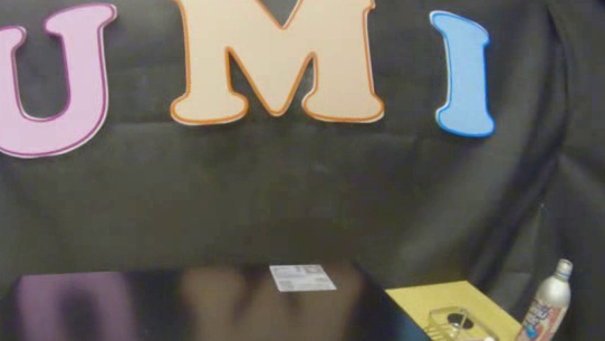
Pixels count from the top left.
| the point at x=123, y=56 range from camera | 50.2 centimeters. |
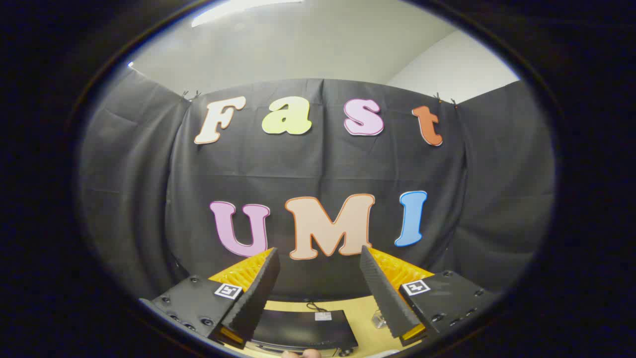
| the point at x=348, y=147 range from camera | 67.3 centimeters. |
